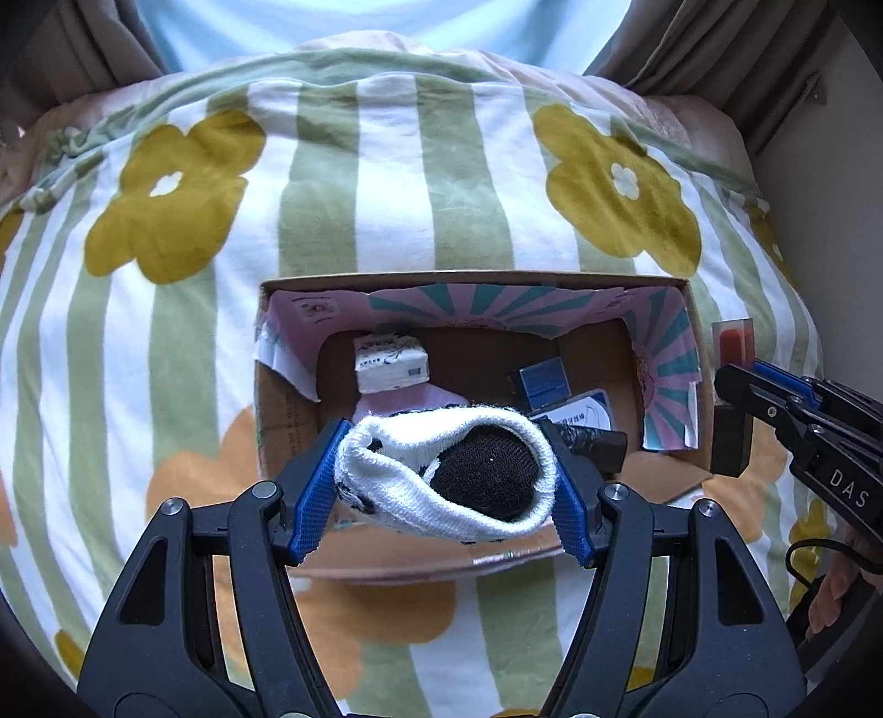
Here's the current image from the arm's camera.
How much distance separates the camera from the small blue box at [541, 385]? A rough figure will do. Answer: 10 inches
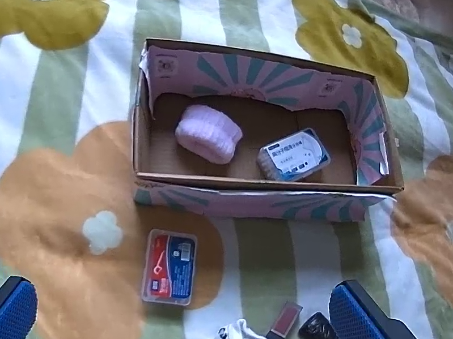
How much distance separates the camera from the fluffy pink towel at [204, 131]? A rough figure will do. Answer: 16 inches
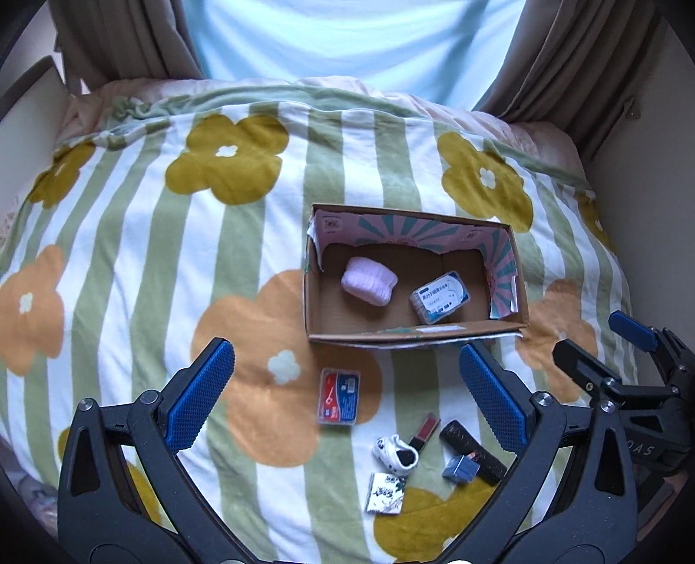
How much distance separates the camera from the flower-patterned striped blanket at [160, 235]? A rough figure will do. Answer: 15 inches
